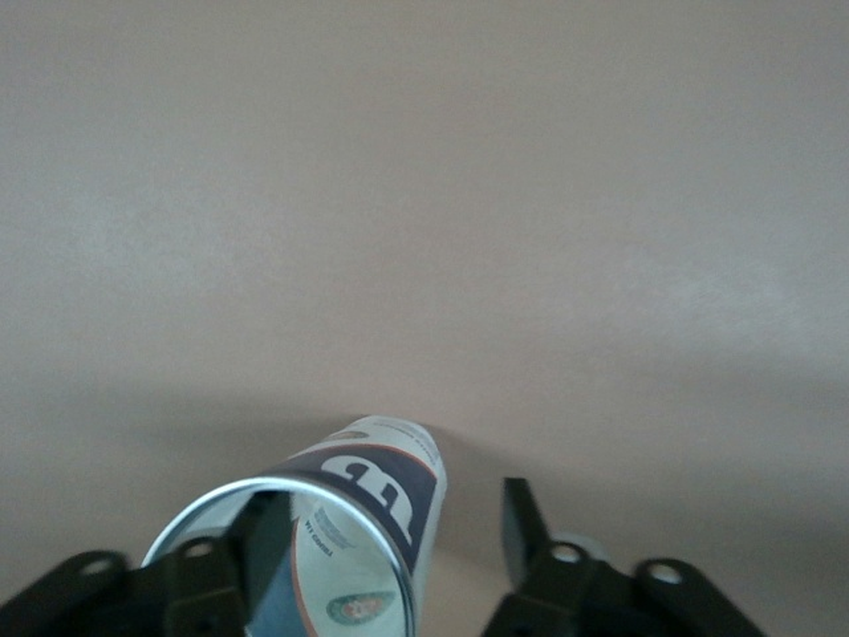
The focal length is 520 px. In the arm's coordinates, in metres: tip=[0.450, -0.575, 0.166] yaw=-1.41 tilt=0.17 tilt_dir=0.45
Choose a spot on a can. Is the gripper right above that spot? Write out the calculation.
Can: pixel (365, 498)
Going straight down, the gripper lands at: (396, 518)
Offset right in the image ≈ -0.006 m
Offset up in the image ≈ 0.011 m
Image right, in the arm's axes = (cos(yaw), sin(yaw)) = (cos(-1.41), sin(-1.41)) = (0.160, -0.987)
Image up, in the arm's axes = (-sin(yaw), cos(yaw)) = (0.987, 0.160)
Move = offset right · image right + offset up · image up = -0.006 · (0.160, -0.987) + 0.011 · (0.987, 0.160) = (0.010, 0.008) m
Target = tip + move = (0.450, -0.575) + (0.010, 0.008) = (0.460, -0.567) m
Distance to move = √(0.010² + 0.008²) = 0.013 m
Lined up (within 0.02 m)? 0.013 < 0.02, so yes
